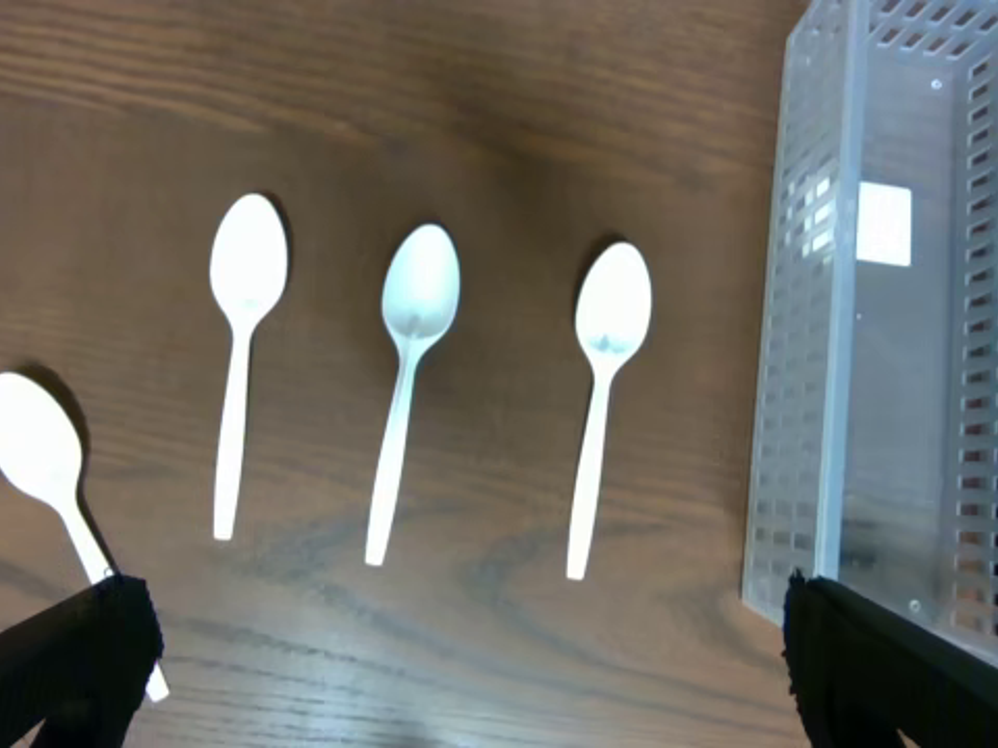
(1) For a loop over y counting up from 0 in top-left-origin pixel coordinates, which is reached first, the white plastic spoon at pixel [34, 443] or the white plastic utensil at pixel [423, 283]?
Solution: the white plastic utensil
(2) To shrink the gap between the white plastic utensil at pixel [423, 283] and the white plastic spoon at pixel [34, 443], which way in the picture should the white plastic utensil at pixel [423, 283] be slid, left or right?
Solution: left
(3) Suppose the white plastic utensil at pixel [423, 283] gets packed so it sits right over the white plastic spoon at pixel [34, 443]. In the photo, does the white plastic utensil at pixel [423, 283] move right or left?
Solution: left
